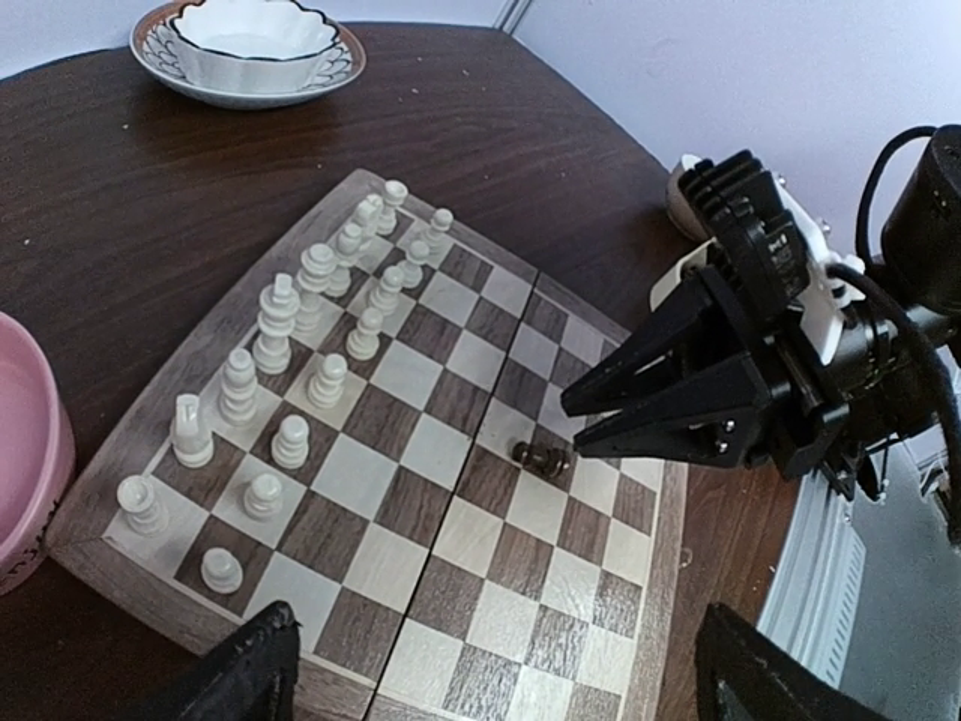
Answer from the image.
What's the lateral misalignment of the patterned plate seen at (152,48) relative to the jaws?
left: 26.5cm
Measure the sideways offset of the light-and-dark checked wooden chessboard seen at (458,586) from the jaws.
left: 1.7cm
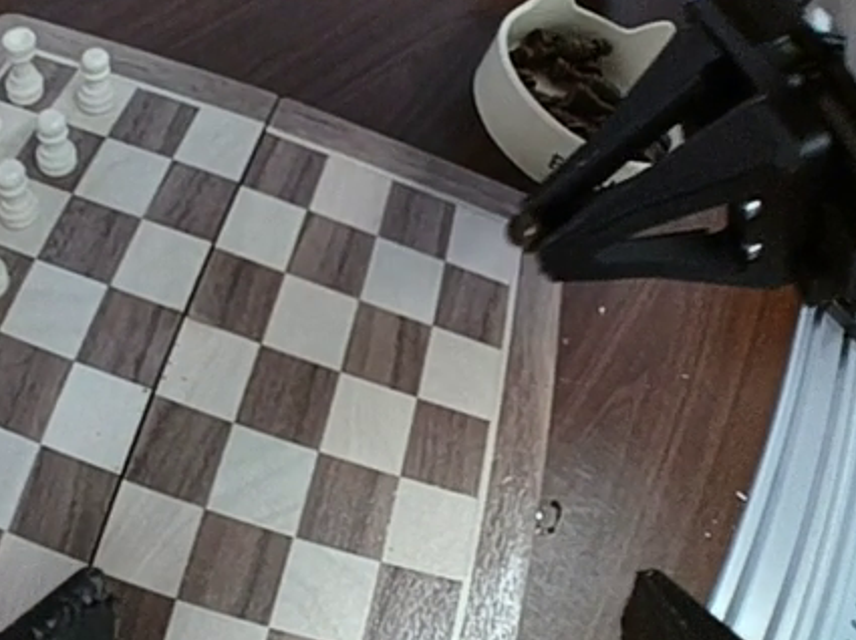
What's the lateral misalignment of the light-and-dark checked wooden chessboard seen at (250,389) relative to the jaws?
left: 4.1cm
